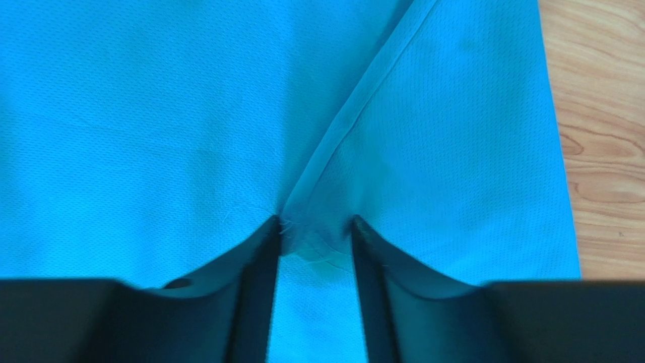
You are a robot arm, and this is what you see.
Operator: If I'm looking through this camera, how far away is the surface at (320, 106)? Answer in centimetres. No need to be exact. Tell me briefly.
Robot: From the viewpoint of this photo, the surface at (320, 106) is 13 cm away.
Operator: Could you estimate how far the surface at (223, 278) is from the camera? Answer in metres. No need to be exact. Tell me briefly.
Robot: The camera sees the surface at (223, 278) at a depth of 0.08 m.
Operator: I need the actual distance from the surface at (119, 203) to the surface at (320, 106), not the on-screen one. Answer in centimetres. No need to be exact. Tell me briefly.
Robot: distance from the surface at (119, 203) to the surface at (320, 106) is roughly 10 cm
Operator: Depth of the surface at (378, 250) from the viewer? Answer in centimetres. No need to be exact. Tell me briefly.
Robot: In this image, the depth of the surface at (378, 250) is roughly 10 cm.
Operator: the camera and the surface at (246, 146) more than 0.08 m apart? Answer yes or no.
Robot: Yes.
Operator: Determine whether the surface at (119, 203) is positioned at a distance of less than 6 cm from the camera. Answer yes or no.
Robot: No.
